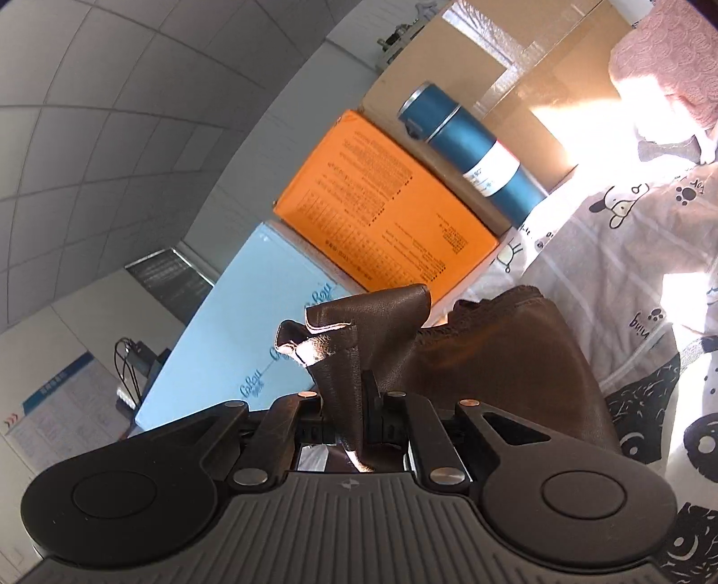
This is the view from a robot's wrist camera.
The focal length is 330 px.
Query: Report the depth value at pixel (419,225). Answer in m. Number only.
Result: 0.47
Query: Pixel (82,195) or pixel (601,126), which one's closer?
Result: pixel (601,126)
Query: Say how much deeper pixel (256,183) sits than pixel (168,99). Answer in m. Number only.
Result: 1.91
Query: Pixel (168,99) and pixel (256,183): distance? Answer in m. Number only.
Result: 1.94
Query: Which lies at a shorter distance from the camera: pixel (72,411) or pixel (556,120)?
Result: pixel (556,120)
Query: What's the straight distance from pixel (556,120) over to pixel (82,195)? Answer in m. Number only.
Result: 2.83
